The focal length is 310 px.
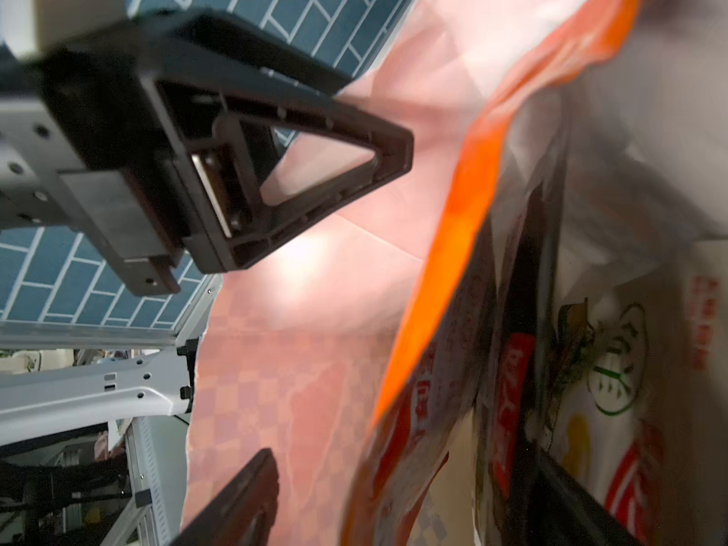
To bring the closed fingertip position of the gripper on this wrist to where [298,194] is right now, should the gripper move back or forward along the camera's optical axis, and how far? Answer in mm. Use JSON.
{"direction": "forward", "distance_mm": 30}

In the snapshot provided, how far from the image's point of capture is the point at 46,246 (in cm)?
49.6

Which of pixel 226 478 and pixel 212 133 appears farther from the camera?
pixel 226 478

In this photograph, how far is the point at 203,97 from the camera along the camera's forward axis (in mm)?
89

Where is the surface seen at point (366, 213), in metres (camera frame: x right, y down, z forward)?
(0.002, -0.026, 0.149)

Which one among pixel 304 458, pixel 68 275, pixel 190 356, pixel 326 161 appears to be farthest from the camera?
pixel 68 275

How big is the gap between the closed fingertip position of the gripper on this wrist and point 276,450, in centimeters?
8.7

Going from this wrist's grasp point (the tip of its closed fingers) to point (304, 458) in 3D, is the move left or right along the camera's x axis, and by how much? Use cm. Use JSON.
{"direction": "left", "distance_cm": 4.0}

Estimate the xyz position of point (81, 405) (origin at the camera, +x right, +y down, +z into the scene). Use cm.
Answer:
(-25.9, 11.5, 30.3)

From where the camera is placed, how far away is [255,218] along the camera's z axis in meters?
0.115

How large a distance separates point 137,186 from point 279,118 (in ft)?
0.139

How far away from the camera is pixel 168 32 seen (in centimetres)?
9.5

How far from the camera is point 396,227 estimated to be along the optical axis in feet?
0.522

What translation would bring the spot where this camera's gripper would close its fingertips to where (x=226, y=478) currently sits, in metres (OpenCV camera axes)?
(-0.065, 0.026, 0.037)

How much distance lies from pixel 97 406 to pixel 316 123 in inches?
14.02

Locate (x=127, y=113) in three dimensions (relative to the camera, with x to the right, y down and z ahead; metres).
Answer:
(-0.063, -0.040, 0.090)

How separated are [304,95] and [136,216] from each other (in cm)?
5.8

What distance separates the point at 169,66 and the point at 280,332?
117mm

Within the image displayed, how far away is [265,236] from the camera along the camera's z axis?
0.117 m

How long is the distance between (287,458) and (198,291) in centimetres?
60.1

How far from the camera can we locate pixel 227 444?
137 mm

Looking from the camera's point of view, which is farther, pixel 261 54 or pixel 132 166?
pixel 261 54

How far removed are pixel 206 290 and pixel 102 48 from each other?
2.107 ft

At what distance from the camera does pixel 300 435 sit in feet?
0.553

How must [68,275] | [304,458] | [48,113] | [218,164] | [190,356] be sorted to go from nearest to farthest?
[48,113] < [218,164] < [304,458] < [190,356] < [68,275]

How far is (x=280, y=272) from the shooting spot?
0.153m
